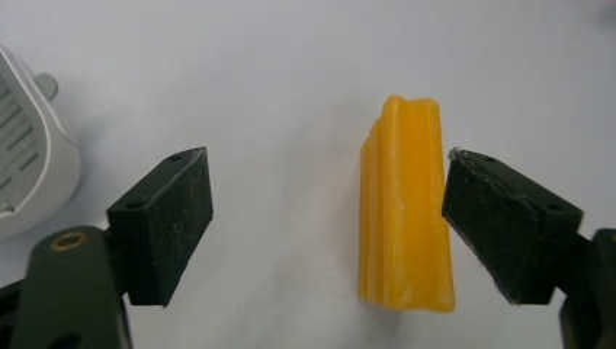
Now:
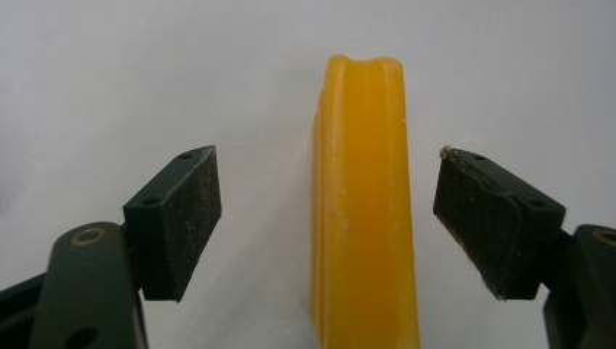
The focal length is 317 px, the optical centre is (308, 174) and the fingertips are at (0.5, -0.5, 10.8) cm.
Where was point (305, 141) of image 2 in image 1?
[355, 160]
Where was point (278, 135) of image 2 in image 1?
[333, 155]
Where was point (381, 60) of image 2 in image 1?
[424, 100]
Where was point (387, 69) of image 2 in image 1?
[428, 105]
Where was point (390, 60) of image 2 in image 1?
[430, 100]
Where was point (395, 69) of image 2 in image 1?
[434, 106]
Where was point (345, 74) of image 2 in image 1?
[399, 108]
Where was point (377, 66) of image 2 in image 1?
[421, 103]
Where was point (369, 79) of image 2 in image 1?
[416, 111]
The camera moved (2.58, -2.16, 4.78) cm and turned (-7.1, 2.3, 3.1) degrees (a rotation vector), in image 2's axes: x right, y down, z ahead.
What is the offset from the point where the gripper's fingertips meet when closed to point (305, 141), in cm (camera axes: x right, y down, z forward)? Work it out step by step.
Same point in image 1: (355, 160)
Lens distortion: small
Without the rotation = (355, 160) rotated by (7.1, -2.3, -3.1) degrees = (341, 118)
Disparity in x = 341 − 305 = 36 px
Pixels from centre = 341 − 308 = 33 px
Depth = (focal length × move right − pixels from centre × move ahead) / disparity = (317 × 2.58 − 33 × 4.78) / 36 = (817.86 − 157.74) / 36 = 660.12 / 36 = 18.3 cm
Right of the camera = (x − centre x) × depth / focal length = (305 − 308) × 18.3 / 317 = -0.2 cm
Down from the camera = (y − centre y) × depth / focal length = (141 − 174) × 18.3 / 317 = -1.9 cm
Offset = (right, down, depth) − fingertips = (-0.2, -1.9, 18.3) − (0.5, -0.5, 10.8) = (-0.7, -1.4, 7.5) cm
Would the fingertips close on that exact spot? no
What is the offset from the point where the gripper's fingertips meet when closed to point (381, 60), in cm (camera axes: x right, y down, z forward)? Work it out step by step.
Same point in image 1: (424, 100)
Lens distortion: small
Without the rotation = (424, 100) rotated by (7.1, -2.3, -3.1) degrees = (409, 52)
Disparity in x = 409 − 381 = 28 px
Pixels from centre = 409 − 308 = 101 px
Depth = (focal length × move right − pixels from centre × move ahead) / disparity = (317 × 2.58 − 101 × 4.78) / 28 = (817.86 − 482.78) / 28 = 335.08 / 28 = 12.0 cm
Right of the camera = (x − centre x) × depth / focal length = (381 − 308) × 12.0 / 317 = 2.8 cm
Down from the camera = (y − centre y) × depth / focal length = (60 − 174) × 12.0 / 317 = -4.3 cm
Offset = (right, down, depth) − fingertips = (2.8, -4.3, 12.0) − (0.5, -0.5, 10.8) = (2.3, -3.8, 1.2) cm
Would the fingertips close on that exact spot? no
